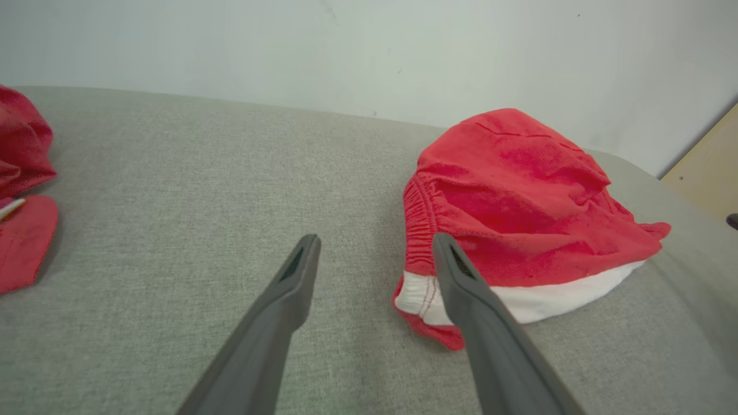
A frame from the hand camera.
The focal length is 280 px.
Q: How far does the spot at pixel (303, 399) lie from the point of view of this shot?
A: 0.108 m
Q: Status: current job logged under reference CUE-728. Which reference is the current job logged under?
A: CUE-728
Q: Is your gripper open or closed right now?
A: It is open, with a clear gap between the two fingers.
Q: I want to know how far the spot at pixel (303, 399) is from the garment near (508, 207).
A: 0.138 m
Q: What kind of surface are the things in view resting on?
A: A flat grey-green surface
Q: Which is the more distant of the garment near (508, 207) and the spot at pixel (106, 139)?
A: The spot at pixel (106, 139)
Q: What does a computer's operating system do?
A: It manages the computer's hardware and lets other programs run on it.
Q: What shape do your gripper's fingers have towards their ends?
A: They are long and narrow, tapering to rounded tips.
